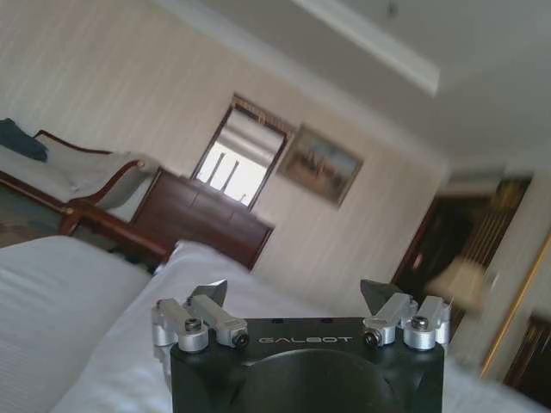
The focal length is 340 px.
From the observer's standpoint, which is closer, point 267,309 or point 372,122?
point 267,309

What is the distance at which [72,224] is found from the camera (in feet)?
4.67

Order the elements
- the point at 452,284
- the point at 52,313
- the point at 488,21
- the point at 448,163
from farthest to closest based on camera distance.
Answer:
the point at 448,163 > the point at 452,284 > the point at 488,21 > the point at 52,313

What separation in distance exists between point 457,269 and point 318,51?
2196mm

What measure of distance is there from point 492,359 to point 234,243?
2.13 metres

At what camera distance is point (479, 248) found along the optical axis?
287.0 centimetres

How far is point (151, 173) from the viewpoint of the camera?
2921mm

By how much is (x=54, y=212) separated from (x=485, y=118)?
3.80 meters

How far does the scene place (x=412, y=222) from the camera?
12.720 ft

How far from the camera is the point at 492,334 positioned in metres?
2.38

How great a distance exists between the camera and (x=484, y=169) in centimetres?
332.7

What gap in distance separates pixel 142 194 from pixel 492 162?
338.5cm

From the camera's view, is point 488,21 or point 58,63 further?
point 58,63

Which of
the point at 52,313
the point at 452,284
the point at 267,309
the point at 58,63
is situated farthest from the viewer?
the point at 58,63

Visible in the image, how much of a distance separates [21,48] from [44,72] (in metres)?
0.27

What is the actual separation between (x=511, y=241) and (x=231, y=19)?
3155 mm

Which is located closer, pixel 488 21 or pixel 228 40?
pixel 488 21

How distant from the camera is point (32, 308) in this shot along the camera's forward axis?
78.7 centimetres

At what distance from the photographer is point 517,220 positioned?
2.66 metres

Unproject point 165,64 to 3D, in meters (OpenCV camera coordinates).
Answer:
(-1.110, -1.473, 3.363)

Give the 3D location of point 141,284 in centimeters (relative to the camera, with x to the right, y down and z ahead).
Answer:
(-52.7, 28.1, 131.6)

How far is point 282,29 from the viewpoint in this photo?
3024mm

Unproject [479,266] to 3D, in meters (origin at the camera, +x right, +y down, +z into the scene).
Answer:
(1.663, 0.446, 2.779)
